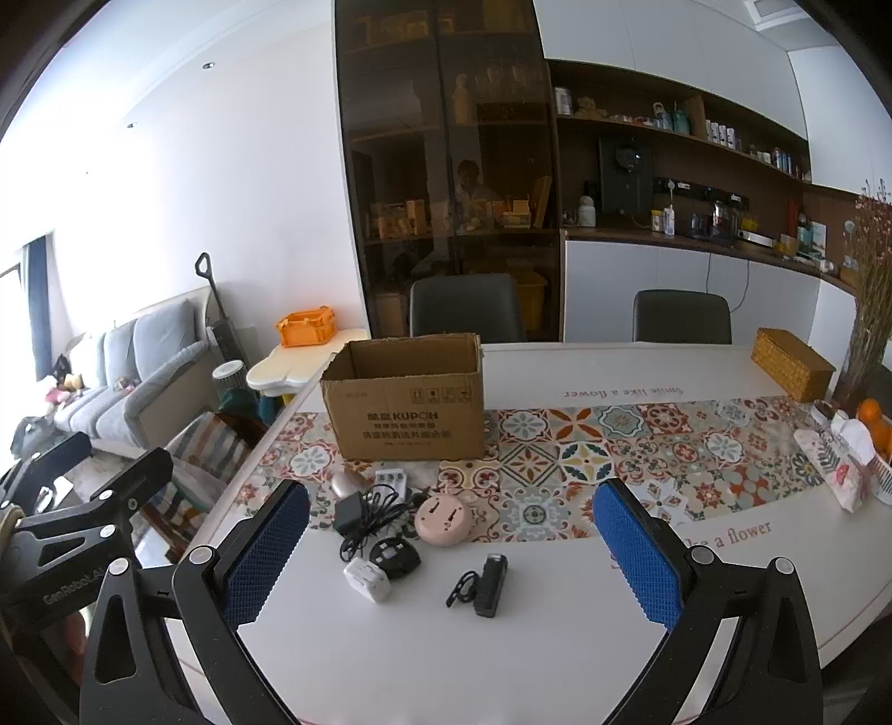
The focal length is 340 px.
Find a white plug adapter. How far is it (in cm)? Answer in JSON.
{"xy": [367, 580], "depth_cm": 30.6}
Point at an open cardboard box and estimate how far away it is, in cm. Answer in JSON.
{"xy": [410, 404], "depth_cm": 47.0}
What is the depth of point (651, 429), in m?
0.531
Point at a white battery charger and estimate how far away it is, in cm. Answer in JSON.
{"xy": [389, 478], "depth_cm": 49.2}
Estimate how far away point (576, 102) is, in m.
1.075
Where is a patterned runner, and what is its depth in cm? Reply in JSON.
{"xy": [613, 463], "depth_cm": 47.8}
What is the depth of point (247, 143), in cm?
134.5
